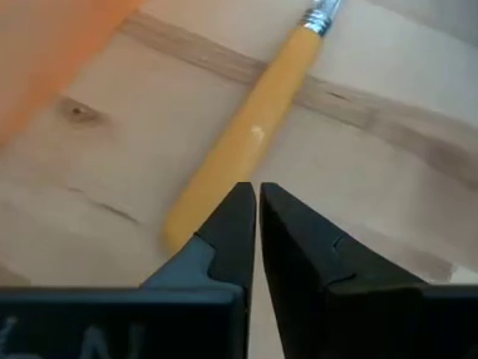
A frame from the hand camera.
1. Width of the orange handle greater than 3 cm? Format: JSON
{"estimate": false}
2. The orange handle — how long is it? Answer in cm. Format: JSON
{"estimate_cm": 10.2}
